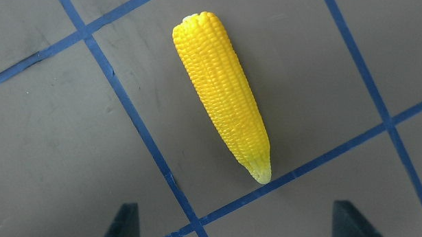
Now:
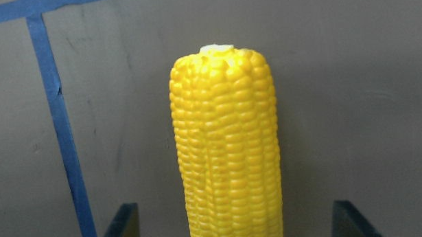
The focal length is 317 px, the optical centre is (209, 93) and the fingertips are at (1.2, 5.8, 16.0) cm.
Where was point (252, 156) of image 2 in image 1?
[223, 57]
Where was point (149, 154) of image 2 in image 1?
[173, 90]
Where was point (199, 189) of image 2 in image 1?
[205, 84]
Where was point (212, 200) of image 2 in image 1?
[212, 85]
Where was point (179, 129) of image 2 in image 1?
[186, 60]
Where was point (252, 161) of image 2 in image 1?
[224, 59]
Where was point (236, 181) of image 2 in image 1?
[220, 71]
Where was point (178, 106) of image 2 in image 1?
[181, 49]
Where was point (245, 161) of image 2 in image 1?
[221, 60]
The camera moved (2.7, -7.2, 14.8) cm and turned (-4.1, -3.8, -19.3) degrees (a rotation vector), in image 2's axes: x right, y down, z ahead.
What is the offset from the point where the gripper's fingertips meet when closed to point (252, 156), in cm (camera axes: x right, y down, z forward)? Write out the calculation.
Same point in image 1: (223, 57)
Lens distortion: small
Corrected for the turn = (223, 57) rotated by (4.1, 3.8, 19.3) degrees = (259, 44)
Disparity in y = 44 - 156 = -112 px
Pixels from centre = 44 - 93 = -49 px
Depth = (focal length * move down - pixels from centre * move ahead) / disparity = (317 * (-7.2) - (-49) * 14.8) / (-112) = (-2282.4 - (-725.2)) / (-112) = -1557.2 / (-112) = 13.9 cm
Right of the camera = (x - centre x) * depth / focal length = (252 - 209) * 13.9 / 317 = 1.9 cm
Down from the camera = (y - centre y) * depth / focal length = (156 - 93) * 13.9 / 317 = 2.8 cm
Offset = (right, down, depth) - fingertips = (1.9, 2.8, 13.9) - (1.2, 5.8, 16.0) = (0.7, -3.0, -2.1) cm
Would closing now pinch that exact spot? no
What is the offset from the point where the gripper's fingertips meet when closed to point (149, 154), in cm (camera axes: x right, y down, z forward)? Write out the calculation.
Same point in image 1: (173, 90)
Lens distortion: small
Corrected for the turn = (173, 90) rotated by (4.1, 3.8, 19.3) degrees = (200, 60)
Disparity in y = 60 - 154 = -94 px
Pixels from centre = 60 - 93 = -33 px
Depth = (focal length * move down - pixels from centre * move ahead) / disparity = (317 * (-7.2) - (-33) * 14.8) / (-94) = (-2282.4 - (-488.4)) / (-94) = -1794 / (-94) = 19.1 cm
Right of the camera = (x - centre x) * depth / focal length = (149 - 209) * 19.1 / 317 = -3.6 cm
Down from the camera = (y - centre y) * depth / focal length = (154 - 93) * 19.1 / 317 = 3.7 cm
Offset = (right, down, depth) - fingertips = (-3.6, 3.7, 19.1) - (1.2, 5.8, 16.0) = (-4.8, -2.1, 3.1) cm
Would closing now pinch that exact spot? no
